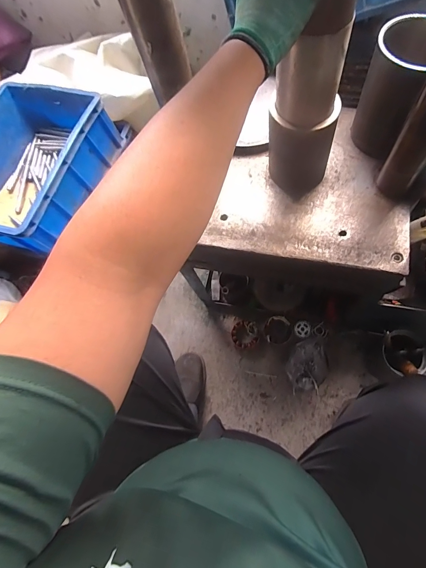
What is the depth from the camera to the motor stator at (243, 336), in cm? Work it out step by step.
Edges: (243, 320), (243, 350)
Physical size parallel to the image plane ≈ 9.1 cm
Size in pixels = 350 − 320 = 30 px
Focal length ≈ 300 px
Distance from the camera = focal length × physical size / size in pixels = 300 × 9.1 / 30 = 91.0 cm
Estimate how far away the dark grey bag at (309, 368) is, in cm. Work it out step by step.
Edges: (306, 338), (306, 391)
Physical size parallel to the image plane ≈ 15.1 cm
Size in pixels = 391 − 338 = 53 px
Distance from the camera = focal length × physical size / size in pixels = 300 × 15.1 / 53 = 85.5 cm
